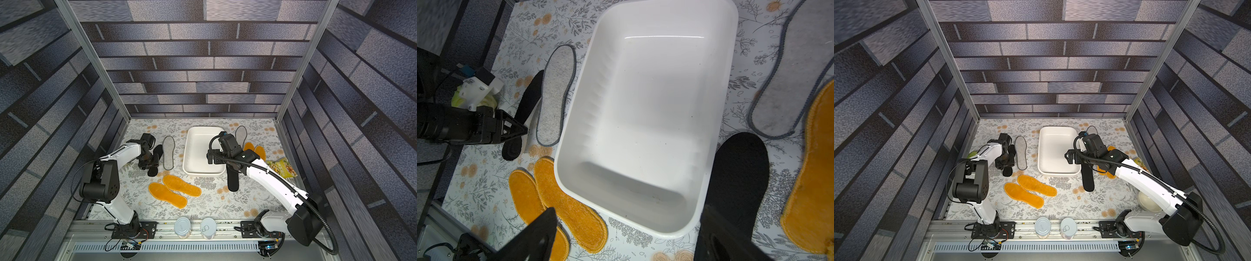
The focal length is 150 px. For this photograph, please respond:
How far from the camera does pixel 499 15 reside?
56.9cm

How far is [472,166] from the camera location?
44.9cm

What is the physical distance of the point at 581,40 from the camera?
1.323 feet

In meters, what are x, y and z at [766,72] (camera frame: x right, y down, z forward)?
(0.240, -0.095, 0.249)

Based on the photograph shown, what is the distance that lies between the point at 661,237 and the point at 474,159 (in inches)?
22.89

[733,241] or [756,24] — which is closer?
[733,241]

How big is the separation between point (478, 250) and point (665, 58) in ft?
2.01

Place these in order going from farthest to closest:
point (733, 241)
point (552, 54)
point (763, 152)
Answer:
1. point (552, 54)
2. point (763, 152)
3. point (733, 241)

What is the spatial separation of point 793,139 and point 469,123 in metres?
0.54

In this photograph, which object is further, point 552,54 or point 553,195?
point 552,54

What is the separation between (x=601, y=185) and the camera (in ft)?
0.95

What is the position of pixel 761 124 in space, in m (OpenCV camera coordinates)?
(0.216, -0.010, 0.234)

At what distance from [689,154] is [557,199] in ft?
0.95

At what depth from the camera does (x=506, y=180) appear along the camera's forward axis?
39.3 cm

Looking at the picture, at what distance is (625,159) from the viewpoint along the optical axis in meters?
0.29

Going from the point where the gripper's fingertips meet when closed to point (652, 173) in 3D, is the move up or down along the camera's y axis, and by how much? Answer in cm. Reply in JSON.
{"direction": "down", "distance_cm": 2.1}

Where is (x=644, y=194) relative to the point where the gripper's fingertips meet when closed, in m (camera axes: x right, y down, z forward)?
(0.032, 0.058, 0.176)

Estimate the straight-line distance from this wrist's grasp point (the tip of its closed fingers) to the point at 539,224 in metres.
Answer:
0.05

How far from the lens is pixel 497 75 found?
50.0cm

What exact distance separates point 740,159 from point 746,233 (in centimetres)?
9.9

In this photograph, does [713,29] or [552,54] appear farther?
[552,54]

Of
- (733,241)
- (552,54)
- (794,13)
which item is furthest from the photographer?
(552,54)

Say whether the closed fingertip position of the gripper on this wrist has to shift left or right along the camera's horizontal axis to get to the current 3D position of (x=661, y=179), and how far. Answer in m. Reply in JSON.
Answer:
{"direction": "right", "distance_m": 0.063}

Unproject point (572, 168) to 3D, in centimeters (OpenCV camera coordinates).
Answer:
(-10.7, 6.9, 29.1)

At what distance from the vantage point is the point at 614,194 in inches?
10.66

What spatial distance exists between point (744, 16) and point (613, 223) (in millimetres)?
445

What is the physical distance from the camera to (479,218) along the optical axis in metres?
0.40
